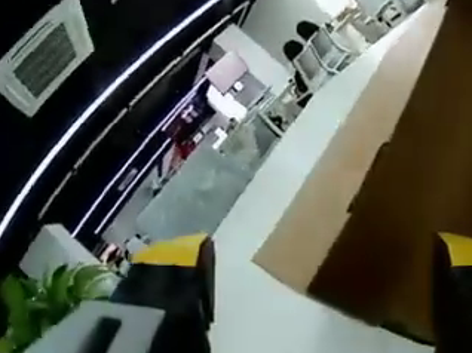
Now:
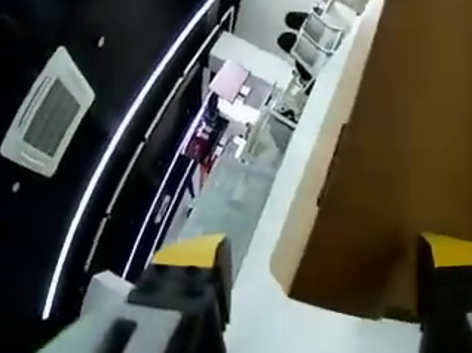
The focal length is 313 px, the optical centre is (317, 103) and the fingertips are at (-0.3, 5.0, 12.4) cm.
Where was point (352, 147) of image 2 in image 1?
[386, 165]
